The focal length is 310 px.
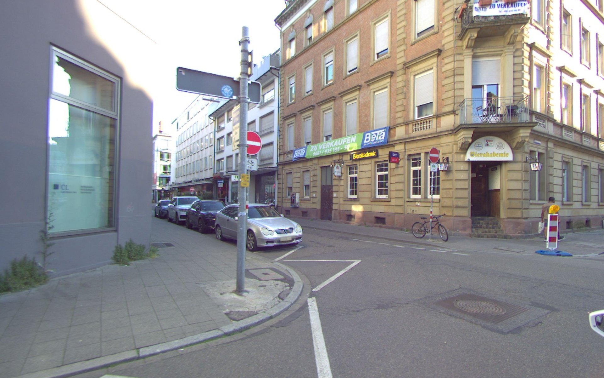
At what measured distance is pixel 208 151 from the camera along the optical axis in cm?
4480

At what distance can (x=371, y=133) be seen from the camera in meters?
17.5

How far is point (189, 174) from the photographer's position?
176 ft

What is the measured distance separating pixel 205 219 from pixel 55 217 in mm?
8540

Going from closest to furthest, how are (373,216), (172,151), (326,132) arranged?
1. (373,216)
2. (326,132)
3. (172,151)

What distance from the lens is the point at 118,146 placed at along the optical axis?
664 centimetres

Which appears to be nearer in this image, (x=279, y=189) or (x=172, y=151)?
(x=279, y=189)

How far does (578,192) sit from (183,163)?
181 feet

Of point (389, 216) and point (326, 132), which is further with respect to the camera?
point (326, 132)

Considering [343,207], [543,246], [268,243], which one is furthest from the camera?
[343,207]

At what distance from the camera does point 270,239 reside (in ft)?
31.1

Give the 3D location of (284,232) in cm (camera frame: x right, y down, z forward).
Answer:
(-62, 122, 960)

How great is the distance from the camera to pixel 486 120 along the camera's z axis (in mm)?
12282

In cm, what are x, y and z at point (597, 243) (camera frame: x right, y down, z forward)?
(1107, 188, 1170)

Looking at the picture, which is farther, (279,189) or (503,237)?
(279,189)

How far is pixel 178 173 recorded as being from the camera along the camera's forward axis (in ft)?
202

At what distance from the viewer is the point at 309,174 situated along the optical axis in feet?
75.5

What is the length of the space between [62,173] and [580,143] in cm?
2253

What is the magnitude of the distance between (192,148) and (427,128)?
4504 cm

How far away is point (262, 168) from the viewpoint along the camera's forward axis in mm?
29433

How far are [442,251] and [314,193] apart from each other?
13.9 metres

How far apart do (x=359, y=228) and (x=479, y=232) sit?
529 centimetres

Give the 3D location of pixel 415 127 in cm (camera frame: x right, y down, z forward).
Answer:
(547, -301, 1521)
